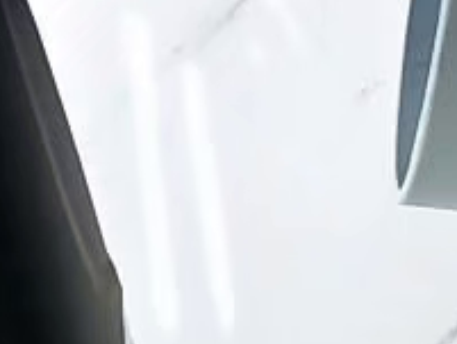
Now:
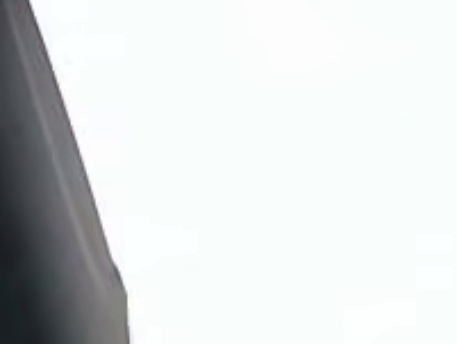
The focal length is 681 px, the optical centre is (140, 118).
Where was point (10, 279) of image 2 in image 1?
on the gripper
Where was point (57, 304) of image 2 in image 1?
on the gripper
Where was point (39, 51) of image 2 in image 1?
on the gripper
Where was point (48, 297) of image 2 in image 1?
on the gripper
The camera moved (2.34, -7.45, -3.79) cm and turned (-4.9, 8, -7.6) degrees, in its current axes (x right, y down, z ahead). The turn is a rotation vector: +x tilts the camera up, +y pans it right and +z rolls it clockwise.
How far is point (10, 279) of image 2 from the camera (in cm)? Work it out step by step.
Match in image 1: it moves with the camera, so can't triangulate
Estimated depth: about 5.9 cm
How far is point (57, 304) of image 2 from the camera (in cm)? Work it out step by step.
Match in image 1: it moves with the camera, so can't triangulate
Estimated depth: about 6.3 cm
